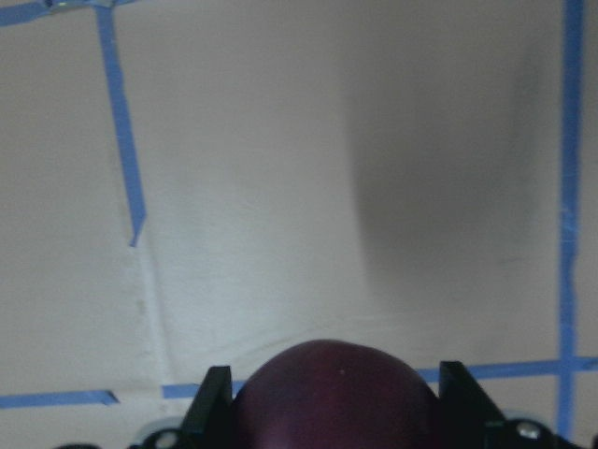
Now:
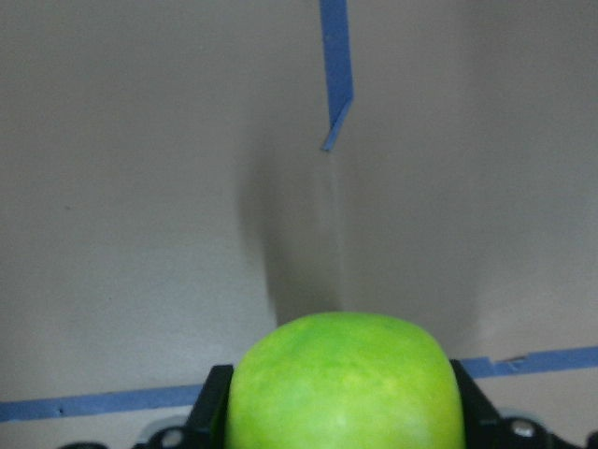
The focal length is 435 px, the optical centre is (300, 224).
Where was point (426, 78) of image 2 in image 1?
[193, 200]
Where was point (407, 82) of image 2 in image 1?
[182, 203]
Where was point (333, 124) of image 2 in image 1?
[138, 228]
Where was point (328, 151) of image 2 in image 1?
[136, 245]
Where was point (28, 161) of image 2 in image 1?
out of view
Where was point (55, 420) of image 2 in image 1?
out of view
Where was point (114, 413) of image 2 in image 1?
[17, 408]
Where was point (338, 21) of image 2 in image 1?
[135, 165]
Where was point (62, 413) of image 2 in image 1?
out of view
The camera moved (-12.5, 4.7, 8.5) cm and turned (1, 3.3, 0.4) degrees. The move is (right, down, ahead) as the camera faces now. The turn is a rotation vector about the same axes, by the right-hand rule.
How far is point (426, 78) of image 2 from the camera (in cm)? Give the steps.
Match in image 1: (193, 200)
Lens distortion: small
Corrected for the turn = (193, 200) rotated by (-1, -3.3, -0.4) degrees = (166, 208)
Shift in x = 166 - 426 = -260 px
Pixels from centre = 166 - 300 = -134 px
Depth = (focal length * move right - pixels from centre * move ahead) / shift = (435 * (-12.5) - (-134) * 8.5) / (-260) = (-5437.5 - (-1139)) / (-260) = -4298.5 / (-260) = 16.5 cm
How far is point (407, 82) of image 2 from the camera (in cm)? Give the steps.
Match in image 1: (182, 203)
Lens distortion: small
Corrected for the turn = (182, 203) rotated by (-1, -3.3, -0.4) degrees = (155, 211)
Shift in x = 155 - 407 = -252 px
Pixels from centre = 155 - 300 = -145 px
Depth = (focal length * move right - pixels from centre * move ahead) / shift = (435 * (-12.5) - (-145) * 8.5) / (-252) = (-5437.5 - (-1232.5)) / (-252) = -4205 / (-252) = 16.7 cm
